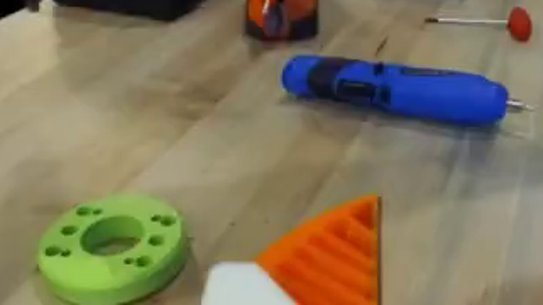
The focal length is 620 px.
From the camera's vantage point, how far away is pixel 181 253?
1.328ft

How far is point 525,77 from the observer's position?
614 millimetres

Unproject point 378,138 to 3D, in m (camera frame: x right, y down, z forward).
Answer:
(0.092, -0.013, 0.529)

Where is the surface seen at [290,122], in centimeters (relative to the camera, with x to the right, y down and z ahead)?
(1.8, -2.6, 55.6)

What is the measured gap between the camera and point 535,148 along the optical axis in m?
0.505

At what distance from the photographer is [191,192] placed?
0.476 meters

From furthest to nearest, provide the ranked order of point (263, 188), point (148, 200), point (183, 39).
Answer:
point (183, 39)
point (263, 188)
point (148, 200)

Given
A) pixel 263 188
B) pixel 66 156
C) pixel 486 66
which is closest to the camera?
pixel 263 188

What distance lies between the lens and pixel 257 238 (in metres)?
0.429

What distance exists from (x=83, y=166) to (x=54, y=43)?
0.252 meters

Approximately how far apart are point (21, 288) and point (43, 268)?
0.027m

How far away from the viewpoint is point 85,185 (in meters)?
0.491

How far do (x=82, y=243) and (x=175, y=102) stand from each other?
0.692 ft

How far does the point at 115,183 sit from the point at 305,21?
30.4 centimetres

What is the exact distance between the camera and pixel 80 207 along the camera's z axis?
0.435 meters

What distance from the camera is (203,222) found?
446 millimetres

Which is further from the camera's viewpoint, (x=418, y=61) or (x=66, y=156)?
(x=418, y=61)

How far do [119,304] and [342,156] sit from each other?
8.37 inches

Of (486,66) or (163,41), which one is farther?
(163,41)

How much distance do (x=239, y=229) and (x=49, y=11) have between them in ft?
1.550

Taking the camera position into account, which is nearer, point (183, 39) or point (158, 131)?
point (158, 131)

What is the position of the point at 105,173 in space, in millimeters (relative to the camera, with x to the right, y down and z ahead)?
(-125, 17, 503)

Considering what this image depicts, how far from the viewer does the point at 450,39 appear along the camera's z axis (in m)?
0.700
